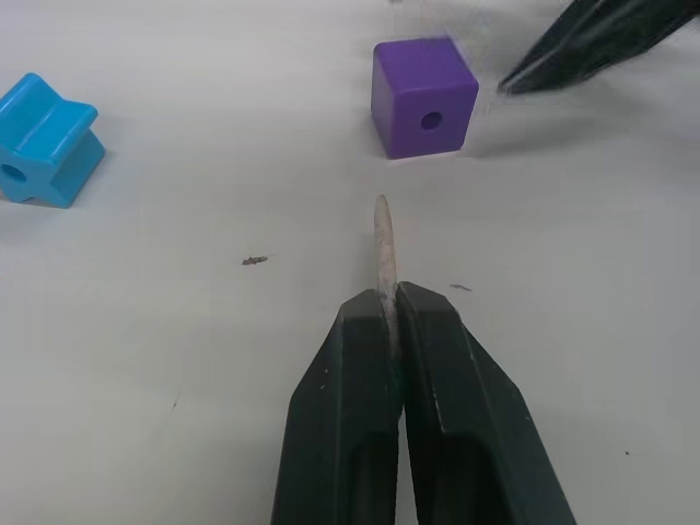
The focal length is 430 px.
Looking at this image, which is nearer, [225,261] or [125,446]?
[125,446]

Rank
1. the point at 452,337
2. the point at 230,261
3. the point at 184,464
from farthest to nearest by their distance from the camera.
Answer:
1. the point at 230,261
2. the point at 184,464
3. the point at 452,337

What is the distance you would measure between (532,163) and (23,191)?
0.175m

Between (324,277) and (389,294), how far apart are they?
0.029 metres

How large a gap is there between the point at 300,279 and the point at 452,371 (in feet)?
0.215

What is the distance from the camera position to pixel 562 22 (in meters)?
0.136

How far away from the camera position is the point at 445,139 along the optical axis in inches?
6.12

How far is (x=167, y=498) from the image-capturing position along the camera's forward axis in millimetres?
89

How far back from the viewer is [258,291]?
12.1 cm

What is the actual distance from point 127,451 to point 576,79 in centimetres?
17.4

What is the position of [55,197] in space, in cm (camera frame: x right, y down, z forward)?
(-9.7, -2.1, 14.0)

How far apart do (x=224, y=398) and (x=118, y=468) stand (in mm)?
26

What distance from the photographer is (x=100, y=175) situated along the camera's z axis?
5.97 inches

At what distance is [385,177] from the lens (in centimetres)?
14.9

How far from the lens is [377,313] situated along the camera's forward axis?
0.262ft

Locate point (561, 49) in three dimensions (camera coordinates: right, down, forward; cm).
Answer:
(6.9, -6.9, 13.7)

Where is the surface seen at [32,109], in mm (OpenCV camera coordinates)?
(-104, -50, 139)

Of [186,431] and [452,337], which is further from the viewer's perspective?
[186,431]

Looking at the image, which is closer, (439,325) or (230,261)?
(439,325)

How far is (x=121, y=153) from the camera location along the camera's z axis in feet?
0.518

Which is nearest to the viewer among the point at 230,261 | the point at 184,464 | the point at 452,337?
the point at 452,337

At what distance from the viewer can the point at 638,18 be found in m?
0.124

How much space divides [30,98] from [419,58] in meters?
0.130
